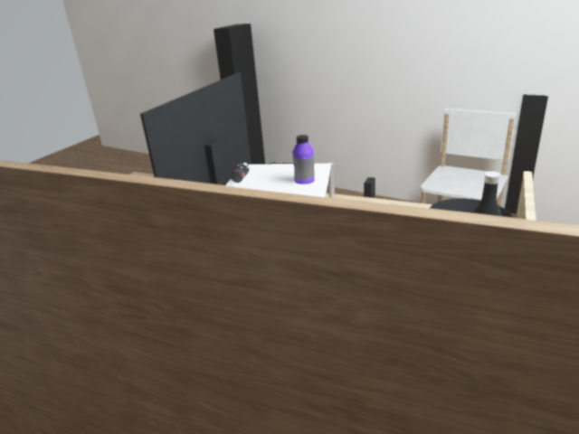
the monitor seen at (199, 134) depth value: 1.35 meters
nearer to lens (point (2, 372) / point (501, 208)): Point (2, 372)
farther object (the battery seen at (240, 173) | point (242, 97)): Point (242, 97)
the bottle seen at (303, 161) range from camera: 1.09 meters
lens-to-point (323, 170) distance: 1.20 meters
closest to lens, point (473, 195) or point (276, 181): Point (276, 181)
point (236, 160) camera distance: 1.59 meters
